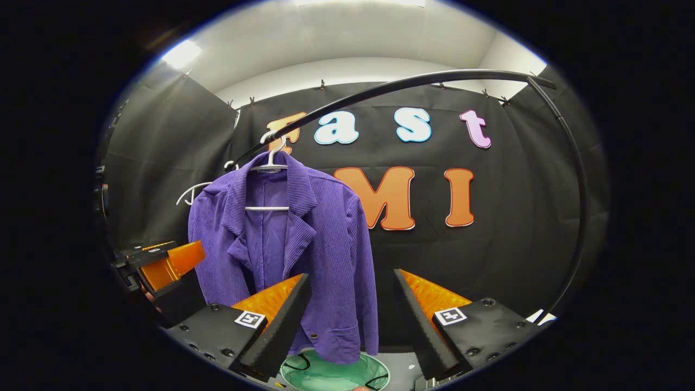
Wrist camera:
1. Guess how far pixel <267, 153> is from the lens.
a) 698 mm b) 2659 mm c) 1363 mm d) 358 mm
d)
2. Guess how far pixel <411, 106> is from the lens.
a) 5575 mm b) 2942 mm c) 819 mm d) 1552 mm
c)
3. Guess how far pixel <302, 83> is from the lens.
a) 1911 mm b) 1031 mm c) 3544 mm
b)
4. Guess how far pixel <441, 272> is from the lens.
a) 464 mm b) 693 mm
b)
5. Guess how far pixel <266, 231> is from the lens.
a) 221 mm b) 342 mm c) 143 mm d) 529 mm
b)
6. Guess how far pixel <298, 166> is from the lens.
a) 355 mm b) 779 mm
a)
